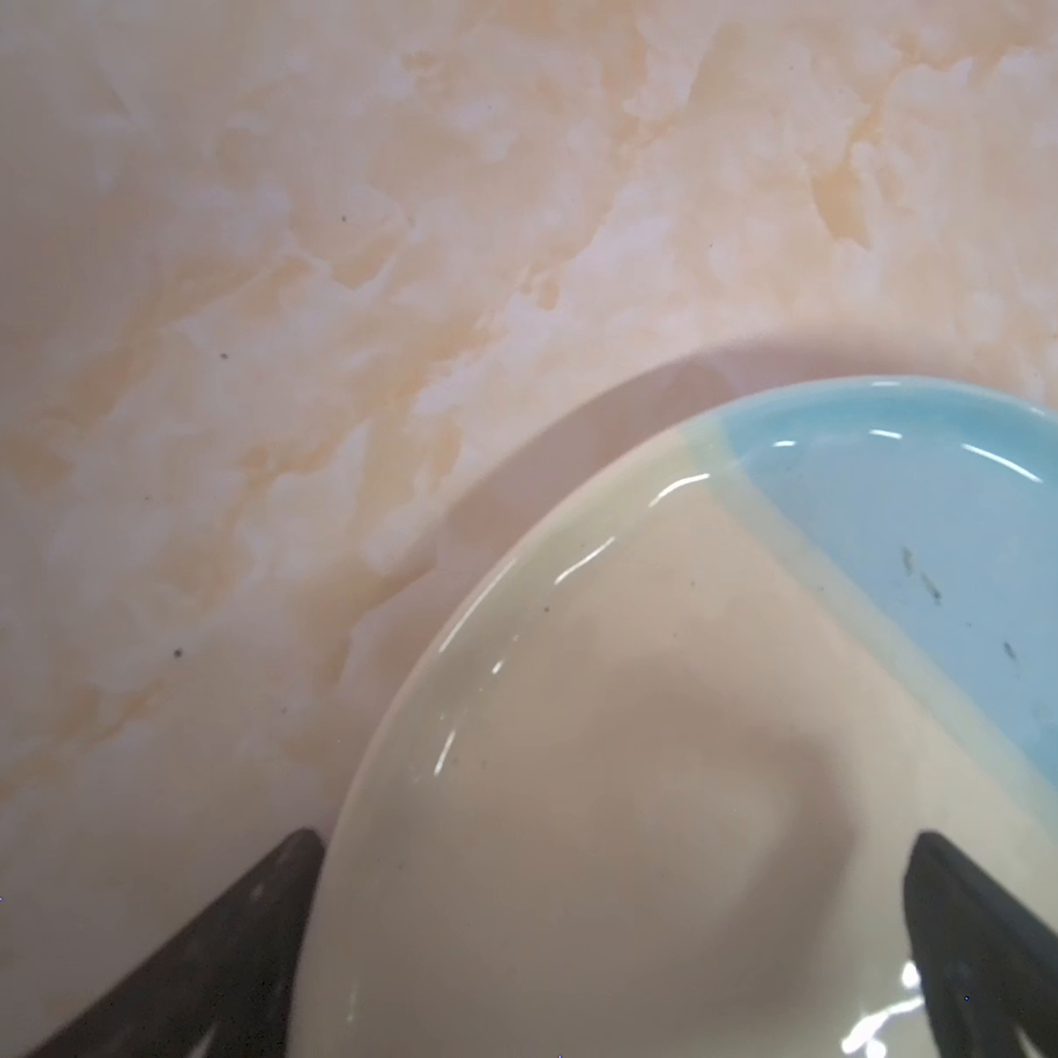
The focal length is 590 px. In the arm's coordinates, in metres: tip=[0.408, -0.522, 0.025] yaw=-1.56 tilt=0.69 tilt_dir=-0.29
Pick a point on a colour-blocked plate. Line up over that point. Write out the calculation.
Colour-blocked plate: at (872, 614)
Where the gripper would land: (593, 853)
Gap right in the image ≈ 0.057 m
Gap up in the image ≈ 0.038 m
Image right, in the arm's axes = (cos(yaw), sin(yaw)) = (cos(-1.56), sin(-1.56)) = (0.011, -1.000)
Image up, in the arm's axes = (-sin(yaw), cos(yaw)) = (1.000, 0.011)
Move = gap right × image right + gap up × image up = 0.057 × (0.011, -1.000) + 0.038 × (1.000, 0.011) = (0.039, -0.057) m
Target = tip + move = (0.408, -0.522) + (0.039, -0.057) = (0.447, -0.579) m
Length of the move = √(0.039² + (-0.057)²) = 0.069 m
Lined up to begin with (within 0.02 m)? 0.069 ≥ 0.02, so no
